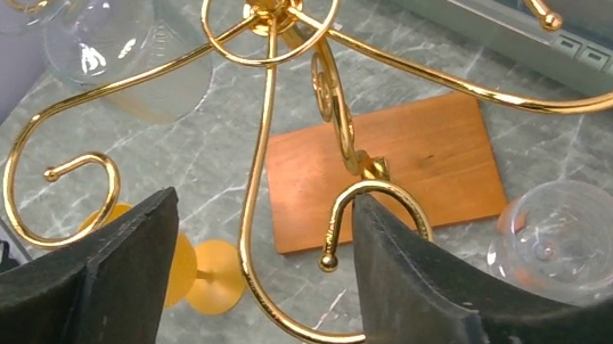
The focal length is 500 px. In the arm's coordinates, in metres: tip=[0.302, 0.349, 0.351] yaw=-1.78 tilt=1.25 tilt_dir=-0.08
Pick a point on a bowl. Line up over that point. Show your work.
Bowl: pixel (122, 40)
Spot straight below the gripper: (407, 282)
Gap right in the picture ~ -0.084 m
Gap up in the picture ~ 0.089 m
Picture right, in the arm's axes = (cos(yaw), sin(yaw)) = (cos(-1.78), sin(-1.78)) = (-0.208, -0.978)
Picture up, in the arm's axes = (-sin(yaw), cos(yaw)) = (0.978, -0.208)
Move = gap right * picture right + gap up * picture up = -0.084 * (-0.208, -0.978) + 0.089 * (0.978, -0.208) = (0.105, 0.064) m
Target = tip + move = (0.302, 0.349) + (0.105, 0.064) = (0.407, 0.413) m
Distance to move = sqrt(0.105**2 + 0.064**2) = 0.123 m
Lined up before moving (within 0.02 m)? 0.123 >= 0.02, so no
